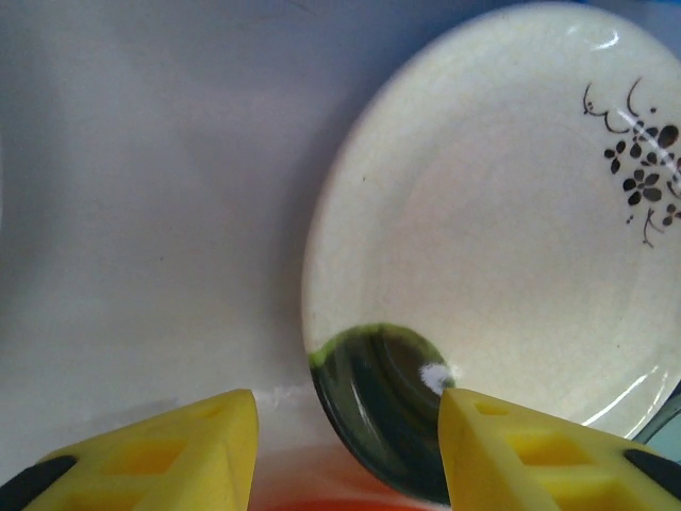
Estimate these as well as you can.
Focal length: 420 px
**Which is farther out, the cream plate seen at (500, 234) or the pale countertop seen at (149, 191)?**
cream plate

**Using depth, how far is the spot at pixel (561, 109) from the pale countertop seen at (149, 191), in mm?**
124

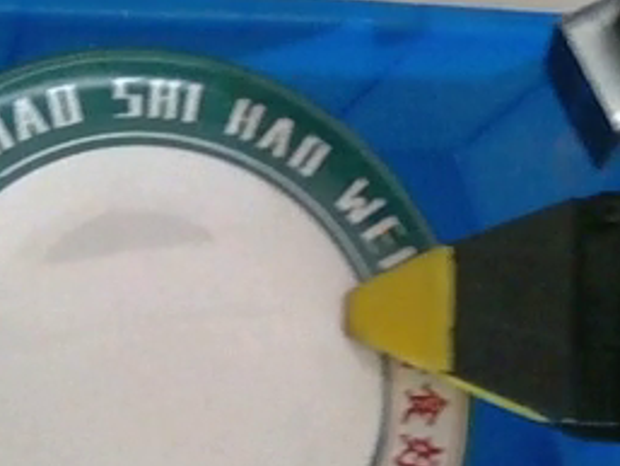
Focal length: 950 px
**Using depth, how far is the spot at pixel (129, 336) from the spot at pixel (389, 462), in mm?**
82

